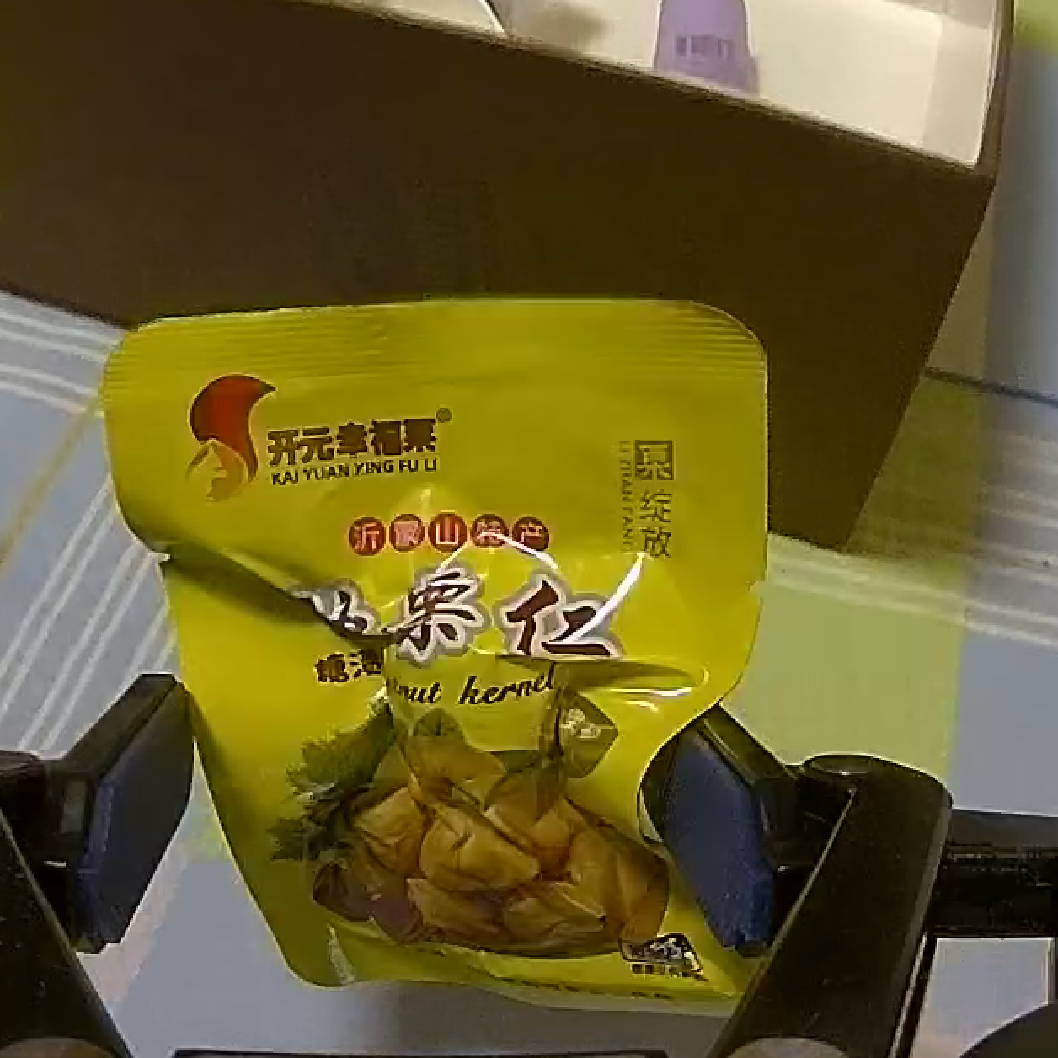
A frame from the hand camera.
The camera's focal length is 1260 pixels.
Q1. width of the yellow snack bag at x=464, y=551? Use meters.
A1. 0.066

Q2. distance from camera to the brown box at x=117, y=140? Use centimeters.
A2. 28.4

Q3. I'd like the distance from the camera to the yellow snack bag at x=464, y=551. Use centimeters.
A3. 14.0

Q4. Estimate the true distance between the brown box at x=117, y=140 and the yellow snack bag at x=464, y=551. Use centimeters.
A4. 18.0

